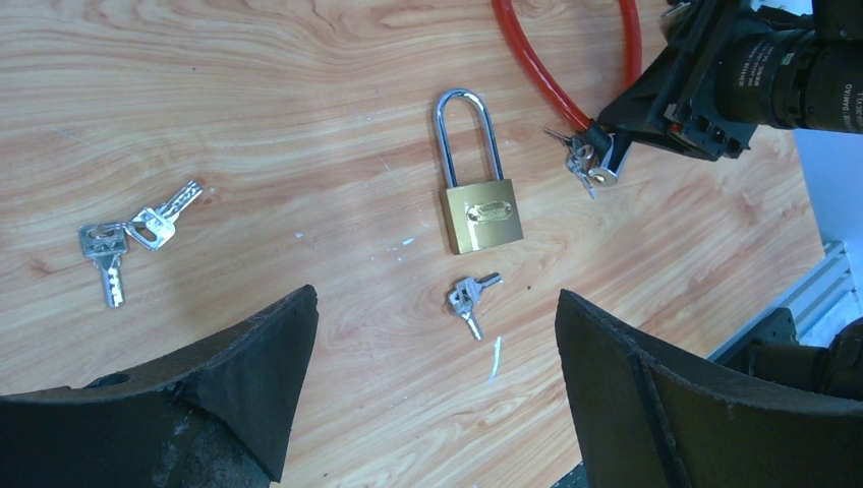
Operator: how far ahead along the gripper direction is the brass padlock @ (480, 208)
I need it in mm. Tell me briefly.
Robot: 131 mm from the fingertips.
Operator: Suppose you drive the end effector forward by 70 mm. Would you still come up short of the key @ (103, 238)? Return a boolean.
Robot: False
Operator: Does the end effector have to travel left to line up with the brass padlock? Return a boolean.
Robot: False
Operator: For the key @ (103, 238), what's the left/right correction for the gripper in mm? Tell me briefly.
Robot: Probably 160 mm to the left.
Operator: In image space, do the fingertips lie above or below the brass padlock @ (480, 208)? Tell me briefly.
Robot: In the image, the fingertips are below the brass padlock @ (480, 208).
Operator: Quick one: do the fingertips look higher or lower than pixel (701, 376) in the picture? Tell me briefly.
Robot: The fingertips are higher in the picture.
